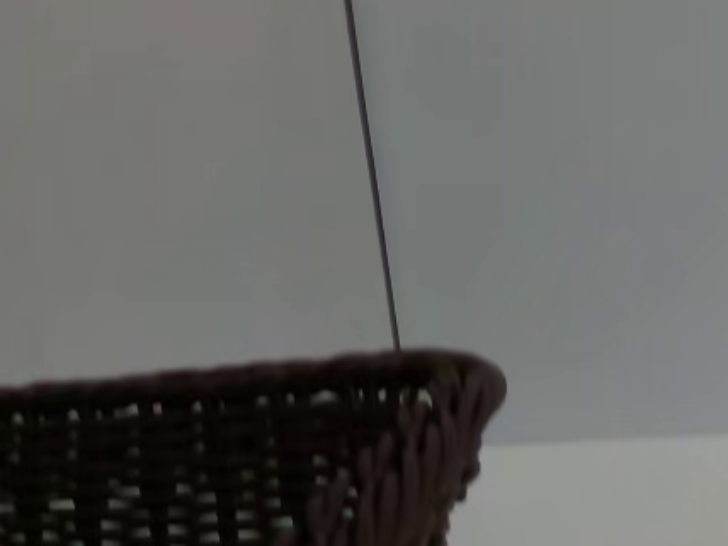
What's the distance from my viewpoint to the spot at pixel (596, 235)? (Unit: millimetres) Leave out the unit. 522
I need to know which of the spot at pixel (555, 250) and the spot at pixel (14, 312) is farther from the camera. spot at pixel (14, 312)
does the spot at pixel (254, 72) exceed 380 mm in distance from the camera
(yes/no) Yes
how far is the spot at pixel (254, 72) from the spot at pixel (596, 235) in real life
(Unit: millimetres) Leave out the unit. 196
